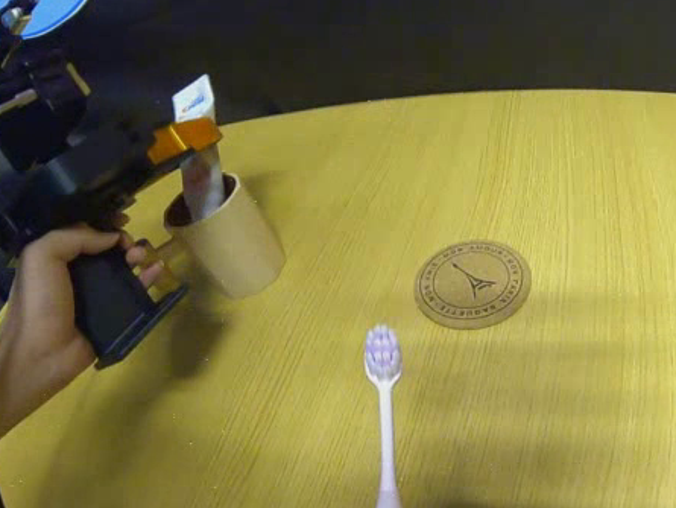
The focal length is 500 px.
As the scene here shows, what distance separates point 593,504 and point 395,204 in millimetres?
357

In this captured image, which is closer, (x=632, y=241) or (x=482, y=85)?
(x=632, y=241)

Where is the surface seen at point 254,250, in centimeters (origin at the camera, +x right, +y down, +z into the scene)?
(-7.6, -0.5, 44.0)

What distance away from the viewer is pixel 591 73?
1.589ft

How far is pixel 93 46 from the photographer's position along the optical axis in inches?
24.47

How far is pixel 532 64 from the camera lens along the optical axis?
0.508m

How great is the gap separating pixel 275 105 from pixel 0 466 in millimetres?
652

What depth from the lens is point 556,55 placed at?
482mm

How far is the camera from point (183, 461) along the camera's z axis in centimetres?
34.5

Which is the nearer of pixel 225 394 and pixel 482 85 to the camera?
pixel 225 394

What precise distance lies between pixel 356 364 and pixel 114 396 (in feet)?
0.823

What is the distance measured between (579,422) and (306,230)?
336 millimetres

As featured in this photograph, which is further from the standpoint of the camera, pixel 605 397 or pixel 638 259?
pixel 638 259

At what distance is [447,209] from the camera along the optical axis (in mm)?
457

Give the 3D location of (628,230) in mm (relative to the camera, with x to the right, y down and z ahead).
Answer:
(242, -30, 360)

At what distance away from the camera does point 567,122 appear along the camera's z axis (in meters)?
0.500

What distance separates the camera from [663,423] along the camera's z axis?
23.6 centimetres

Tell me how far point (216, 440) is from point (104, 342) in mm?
151

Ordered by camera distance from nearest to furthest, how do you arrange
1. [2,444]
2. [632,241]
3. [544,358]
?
[544,358], [632,241], [2,444]

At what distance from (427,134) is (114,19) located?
48.3cm

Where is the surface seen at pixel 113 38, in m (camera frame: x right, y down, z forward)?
(-0.335, -0.375, 0.609)

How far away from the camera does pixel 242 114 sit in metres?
0.723

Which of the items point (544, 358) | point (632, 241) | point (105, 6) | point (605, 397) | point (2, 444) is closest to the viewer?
point (605, 397)
